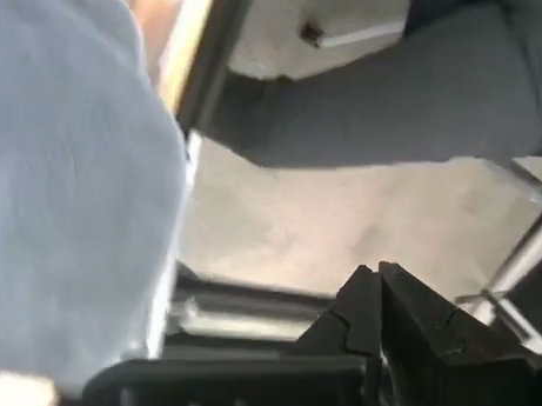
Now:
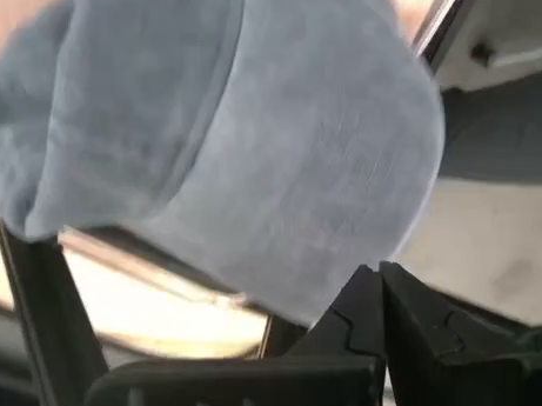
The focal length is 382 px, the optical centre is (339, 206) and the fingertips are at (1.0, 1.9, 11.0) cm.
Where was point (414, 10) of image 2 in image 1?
[153, 5]
